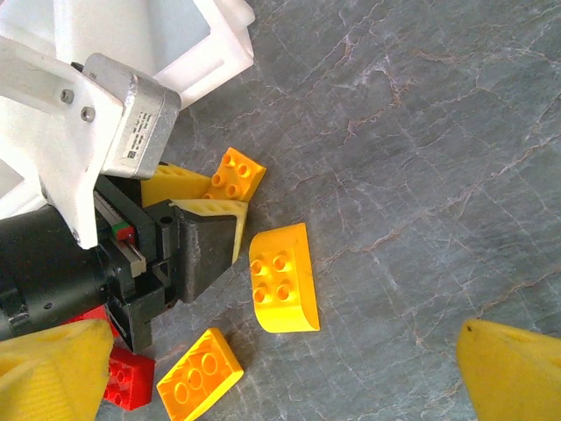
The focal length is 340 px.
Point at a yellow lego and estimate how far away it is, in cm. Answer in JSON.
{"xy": [285, 306], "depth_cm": 18.9}
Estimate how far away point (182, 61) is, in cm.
22.7
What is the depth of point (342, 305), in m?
0.19
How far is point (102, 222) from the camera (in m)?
0.15
